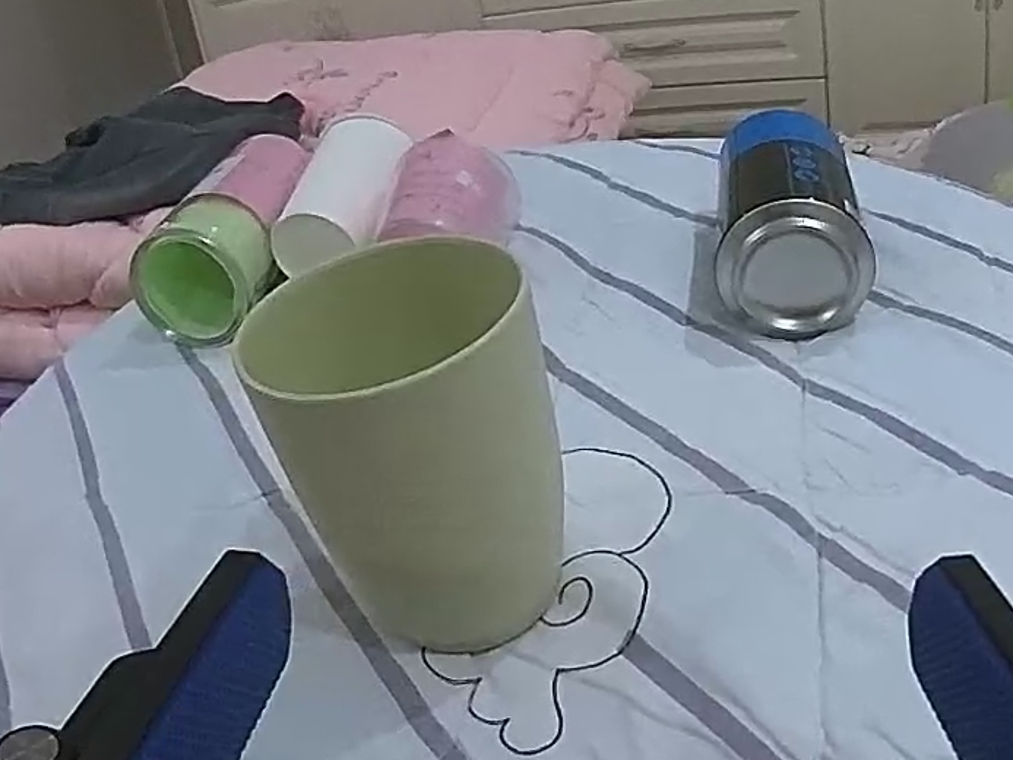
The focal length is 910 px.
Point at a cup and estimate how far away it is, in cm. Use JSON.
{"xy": [411, 405], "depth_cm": 19.5}
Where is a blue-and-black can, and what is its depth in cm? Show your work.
Pixel: (794, 253)
Edge pixels: (722, 224), (861, 224)
Size in the image = 861 - 722 = 139 px
Physical size ≈ 5.5 cm
Distance from the camera = focal length * physical size / size in the image = 910 * 5.5 / 139 = 36.0 cm
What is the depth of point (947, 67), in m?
1.95
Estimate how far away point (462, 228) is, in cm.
40.4
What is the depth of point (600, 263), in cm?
44.4
